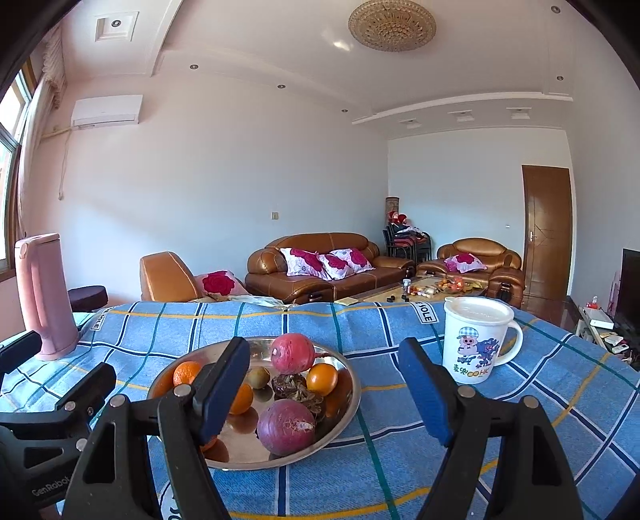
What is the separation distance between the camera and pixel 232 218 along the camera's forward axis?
2572mm

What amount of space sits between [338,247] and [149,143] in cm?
266.5

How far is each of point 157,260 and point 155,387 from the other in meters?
1.35

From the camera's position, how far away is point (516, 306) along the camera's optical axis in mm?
2276

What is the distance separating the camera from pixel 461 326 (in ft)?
0.83

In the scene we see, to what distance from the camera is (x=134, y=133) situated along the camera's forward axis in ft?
5.32

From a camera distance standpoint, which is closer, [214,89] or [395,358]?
[395,358]

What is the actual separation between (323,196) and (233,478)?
355.3cm

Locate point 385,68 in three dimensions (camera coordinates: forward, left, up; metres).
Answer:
(2.084, -0.747, 2.473)

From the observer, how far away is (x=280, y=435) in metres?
0.16

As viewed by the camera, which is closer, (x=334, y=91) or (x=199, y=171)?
(x=199, y=171)

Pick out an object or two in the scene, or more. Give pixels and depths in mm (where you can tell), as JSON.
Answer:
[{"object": "pink kettle", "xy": [43, 293]}, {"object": "white lidded mug", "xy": [475, 339], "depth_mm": 241}, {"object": "shiny metal bowl", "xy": [343, 403]}, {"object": "red round fruit", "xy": [292, 354], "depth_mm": 256}]

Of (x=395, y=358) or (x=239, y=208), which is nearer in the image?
(x=395, y=358)

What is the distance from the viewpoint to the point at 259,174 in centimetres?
272.7

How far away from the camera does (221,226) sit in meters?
2.50

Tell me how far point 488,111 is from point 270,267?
3.83 meters

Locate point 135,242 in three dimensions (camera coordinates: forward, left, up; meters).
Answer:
(1.874, 1.835, 0.324)

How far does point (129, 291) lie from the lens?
187.6 centimetres
